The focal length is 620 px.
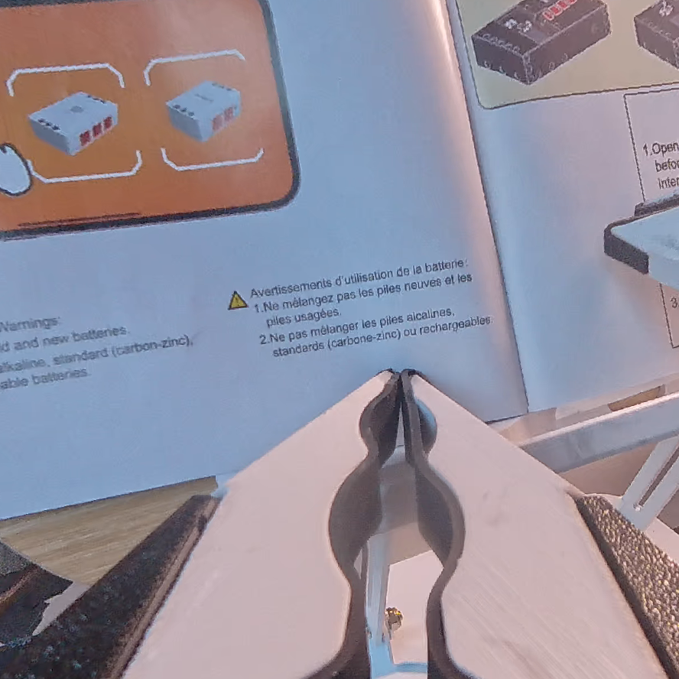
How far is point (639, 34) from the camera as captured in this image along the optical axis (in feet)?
0.549

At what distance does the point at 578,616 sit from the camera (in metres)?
0.069

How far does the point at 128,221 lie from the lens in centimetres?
14.2

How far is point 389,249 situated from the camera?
14.9 centimetres

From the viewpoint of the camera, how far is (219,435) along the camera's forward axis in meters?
0.140

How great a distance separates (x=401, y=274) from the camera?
0.489ft

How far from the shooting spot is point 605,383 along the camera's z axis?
0.156 m

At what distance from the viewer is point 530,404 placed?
151 mm
